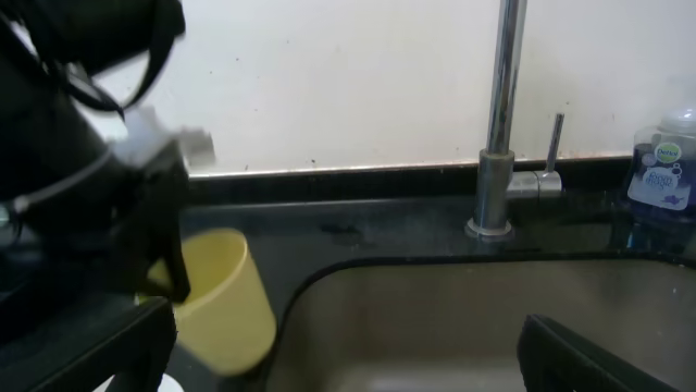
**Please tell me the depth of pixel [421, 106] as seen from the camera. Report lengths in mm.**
476 mm

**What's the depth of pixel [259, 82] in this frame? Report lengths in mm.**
472 mm

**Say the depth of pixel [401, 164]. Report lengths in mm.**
507 mm

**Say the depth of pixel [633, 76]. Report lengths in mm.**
449 mm

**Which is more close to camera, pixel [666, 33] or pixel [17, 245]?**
Pixel [17, 245]

